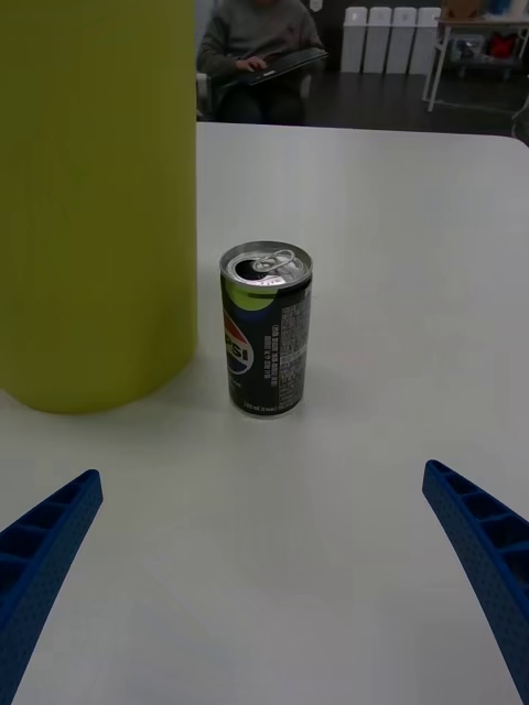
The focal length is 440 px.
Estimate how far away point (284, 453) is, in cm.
26.6
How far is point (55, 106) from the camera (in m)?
0.170
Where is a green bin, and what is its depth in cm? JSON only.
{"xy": [98, 198], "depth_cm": 20.6}
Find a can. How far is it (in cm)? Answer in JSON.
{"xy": [266, 327], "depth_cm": 23.9}
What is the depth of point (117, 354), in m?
0.272
